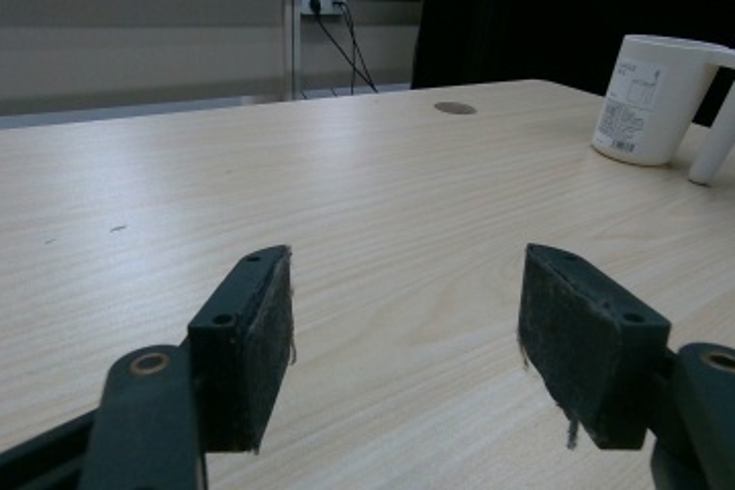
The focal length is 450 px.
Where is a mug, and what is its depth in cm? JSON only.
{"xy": [644, 96], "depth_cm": 36.3}
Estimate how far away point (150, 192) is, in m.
0.279
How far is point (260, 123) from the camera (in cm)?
40.3
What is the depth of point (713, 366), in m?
0.062
